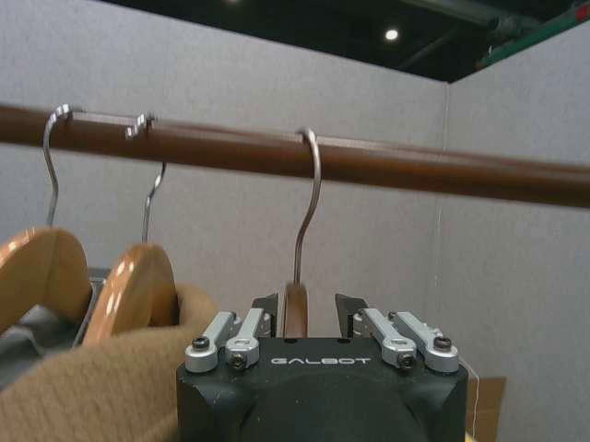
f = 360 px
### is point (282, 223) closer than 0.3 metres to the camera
No

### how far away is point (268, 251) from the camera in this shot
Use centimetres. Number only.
80.4

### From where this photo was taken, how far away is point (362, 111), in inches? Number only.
33.0

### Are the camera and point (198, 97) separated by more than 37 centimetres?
Yes

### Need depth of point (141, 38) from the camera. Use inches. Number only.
27.8

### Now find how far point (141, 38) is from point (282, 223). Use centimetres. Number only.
46.8

